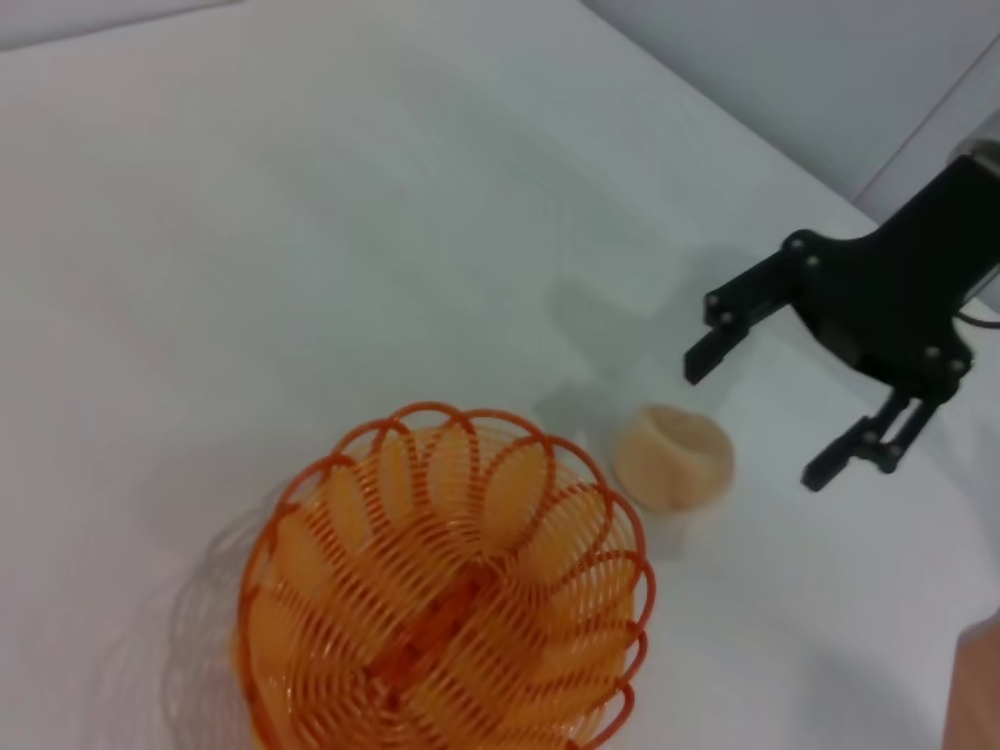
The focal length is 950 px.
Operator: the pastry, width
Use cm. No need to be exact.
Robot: About 6 cm
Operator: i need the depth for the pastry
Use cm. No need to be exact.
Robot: About 44 cm
